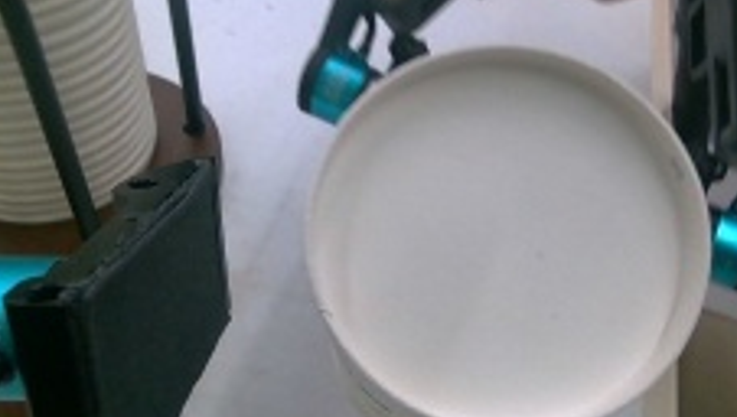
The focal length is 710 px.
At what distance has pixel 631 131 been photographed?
0.123 metres

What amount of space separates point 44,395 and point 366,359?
5.2 cm

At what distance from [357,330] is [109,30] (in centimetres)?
15.1

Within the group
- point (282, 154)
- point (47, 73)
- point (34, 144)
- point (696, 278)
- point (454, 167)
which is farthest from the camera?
point (282, 154)

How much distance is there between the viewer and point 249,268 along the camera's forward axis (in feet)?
0.850

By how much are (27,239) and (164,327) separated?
18.2 cm

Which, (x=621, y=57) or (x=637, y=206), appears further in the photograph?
(x=621, y=57)

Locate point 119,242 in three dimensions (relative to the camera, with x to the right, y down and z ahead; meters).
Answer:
(-0.028, 0.004, 0.082)

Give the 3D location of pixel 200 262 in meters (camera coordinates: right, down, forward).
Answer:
(-0.023, 0.007, 0.099)

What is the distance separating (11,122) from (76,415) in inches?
6.63

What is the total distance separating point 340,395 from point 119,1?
0.141m

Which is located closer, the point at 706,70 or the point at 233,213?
the point at 706,70

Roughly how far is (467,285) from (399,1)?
0.207ft

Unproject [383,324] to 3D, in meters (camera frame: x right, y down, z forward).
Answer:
(0.003, 0.019, 0.116)

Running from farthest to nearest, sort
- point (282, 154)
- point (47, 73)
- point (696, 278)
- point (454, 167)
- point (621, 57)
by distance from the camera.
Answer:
1. point (621, 57)
2. point (282, 154)
3. point (47, 73)
4. point (454, 167)
5. point (696, 278)

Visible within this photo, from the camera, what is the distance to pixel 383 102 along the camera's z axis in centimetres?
12.3

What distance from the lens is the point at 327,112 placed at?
0.499ft

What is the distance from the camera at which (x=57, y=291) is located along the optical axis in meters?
0.073

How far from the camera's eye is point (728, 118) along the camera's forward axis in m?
0.139

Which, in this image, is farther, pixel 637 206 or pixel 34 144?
pixel 34 144

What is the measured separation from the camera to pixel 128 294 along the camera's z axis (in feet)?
0.261

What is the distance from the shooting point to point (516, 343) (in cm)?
11.5

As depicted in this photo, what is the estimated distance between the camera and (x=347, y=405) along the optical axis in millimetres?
227
